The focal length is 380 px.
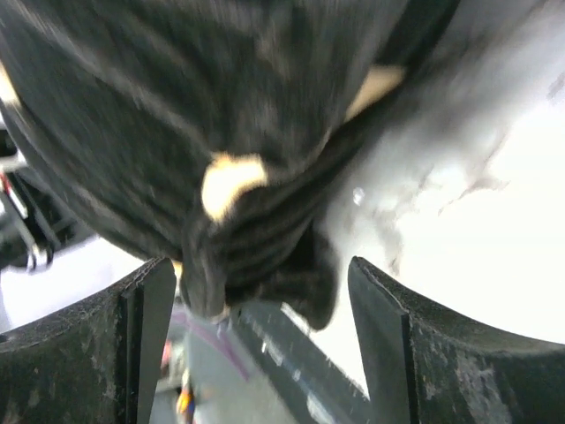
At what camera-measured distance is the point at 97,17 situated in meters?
0.157

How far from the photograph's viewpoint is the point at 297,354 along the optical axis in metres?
0.435

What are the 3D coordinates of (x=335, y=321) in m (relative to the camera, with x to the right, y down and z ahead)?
(0.049, 0.102, 0.356)

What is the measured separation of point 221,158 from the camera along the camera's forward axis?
0.183 metres

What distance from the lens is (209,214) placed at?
204mm

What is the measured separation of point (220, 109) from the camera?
165mm

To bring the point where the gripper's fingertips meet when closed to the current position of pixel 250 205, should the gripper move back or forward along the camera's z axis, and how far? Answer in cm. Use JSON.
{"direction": "forward", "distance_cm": 6.2}

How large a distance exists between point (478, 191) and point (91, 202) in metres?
0.229

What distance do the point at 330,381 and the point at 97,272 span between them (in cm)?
66.1

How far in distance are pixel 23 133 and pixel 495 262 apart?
0.298 meters

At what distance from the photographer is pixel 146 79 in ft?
0.527

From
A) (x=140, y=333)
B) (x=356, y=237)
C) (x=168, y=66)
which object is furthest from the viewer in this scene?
(x=356, y=237)

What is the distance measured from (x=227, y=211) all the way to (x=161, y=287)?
0.079 m

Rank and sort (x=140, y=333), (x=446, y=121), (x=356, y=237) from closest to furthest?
(x=140, y=333) → (x=446, y=121) → (x=356, y=237)

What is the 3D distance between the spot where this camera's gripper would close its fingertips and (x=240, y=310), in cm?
46.2

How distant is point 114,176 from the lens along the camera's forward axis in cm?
21.1

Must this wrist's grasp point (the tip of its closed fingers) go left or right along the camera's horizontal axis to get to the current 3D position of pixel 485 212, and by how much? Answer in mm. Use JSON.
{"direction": "right", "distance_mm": 120}

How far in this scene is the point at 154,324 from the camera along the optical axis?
120 millimetres

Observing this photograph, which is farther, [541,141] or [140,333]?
[541,141]

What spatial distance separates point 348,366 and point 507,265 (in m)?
0.190

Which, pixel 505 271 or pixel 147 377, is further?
pixel 505 271

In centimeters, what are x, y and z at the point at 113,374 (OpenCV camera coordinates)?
(-4.1, 3.9, 9.0)

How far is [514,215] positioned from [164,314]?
0.580ft

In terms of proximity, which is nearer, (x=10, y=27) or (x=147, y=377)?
(x=147, y=377)

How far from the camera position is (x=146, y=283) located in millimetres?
114

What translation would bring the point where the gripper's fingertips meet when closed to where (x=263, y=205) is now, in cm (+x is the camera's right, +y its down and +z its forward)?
(-0.3, -2.4, 7.7)

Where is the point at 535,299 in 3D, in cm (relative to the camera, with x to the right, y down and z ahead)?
(12.7, 4.4, 19.2)
